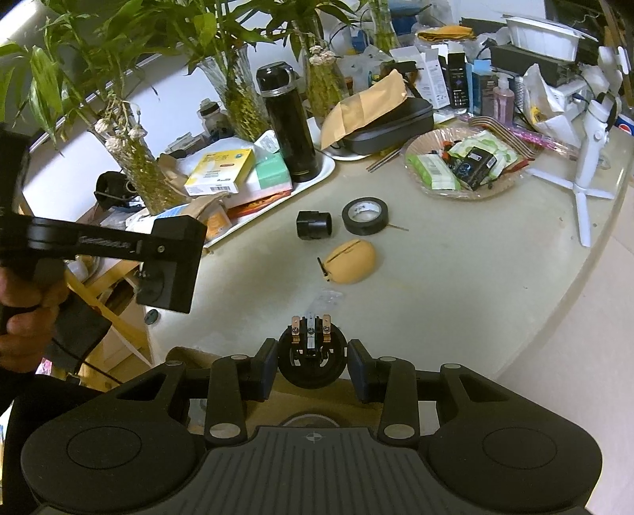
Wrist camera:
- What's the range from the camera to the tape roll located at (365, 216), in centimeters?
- 46.0cm
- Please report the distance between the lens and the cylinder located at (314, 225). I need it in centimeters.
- 43.1cm
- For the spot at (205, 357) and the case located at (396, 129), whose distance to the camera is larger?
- the case located at (396, 129)
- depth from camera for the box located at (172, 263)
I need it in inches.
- 8.1in
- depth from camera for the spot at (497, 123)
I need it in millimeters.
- 456mm
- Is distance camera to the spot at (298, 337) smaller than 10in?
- yep
